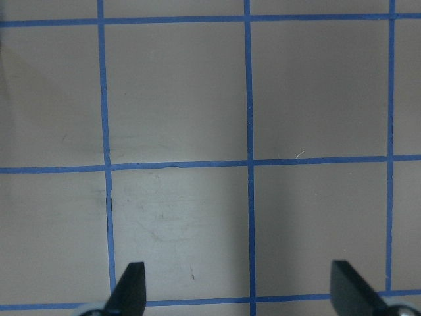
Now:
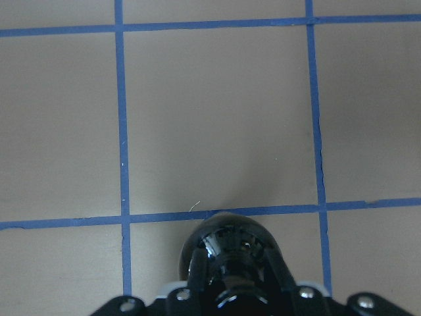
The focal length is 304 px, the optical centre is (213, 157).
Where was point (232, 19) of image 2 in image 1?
[333, 13]
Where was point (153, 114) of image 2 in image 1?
[271, 86]
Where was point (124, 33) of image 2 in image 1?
[251, 22]
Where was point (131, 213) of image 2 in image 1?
[254, 158]
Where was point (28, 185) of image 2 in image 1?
[181, 137]
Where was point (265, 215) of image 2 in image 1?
[348, 163]
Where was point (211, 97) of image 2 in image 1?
[315, 74]
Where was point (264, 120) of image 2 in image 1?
[353, 93]
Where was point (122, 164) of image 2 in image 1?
[249, 123]
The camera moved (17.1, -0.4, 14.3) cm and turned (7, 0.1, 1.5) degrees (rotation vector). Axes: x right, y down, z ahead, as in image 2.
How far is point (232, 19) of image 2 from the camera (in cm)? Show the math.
Match in image 1: (333, 13)
Lens distortion: small
Corrected for the turn = (333, 13) rotated by (-7, -0.1, -1.5) degrees = (323, 53)
Shift in x = 323 - 232 = 91 px
Pixels from centre = 323 - 213 = 110 px
Depth = (focal length · move right - pixels from centre · move ahead) / shift = (304 · 17.1 - 110 · 14.3) / 91 = (5198.4 - 1573) / 91 = 3625.4 / 91 = 39.8 cm
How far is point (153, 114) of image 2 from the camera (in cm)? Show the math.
Match in image 1: (271, 86)
Lens distortion: small
Corrected for the turn = (271, 86) rotated by (-7, -0.1, -1.5) degrees = (268, 123)
Shift in x = 268 - 153 = 115 px
Pixels from centre = 268 - 213 = 55 px
Depth = (focal length · move right - pixels from centre · move ahead) / shift = (304 · 17.1 - 55 · 14.3) / 115 = (5198.4 - 786.5) / 115 = 4411.9 / 115 = 38.4 cm
